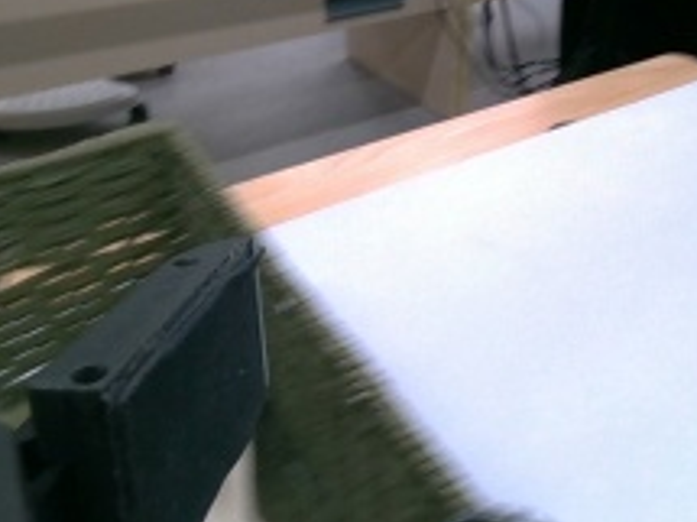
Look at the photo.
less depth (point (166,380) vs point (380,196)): point (166,380)
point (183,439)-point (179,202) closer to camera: point (183,439)
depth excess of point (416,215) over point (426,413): 14 centimetres
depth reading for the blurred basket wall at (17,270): 34 centimetres
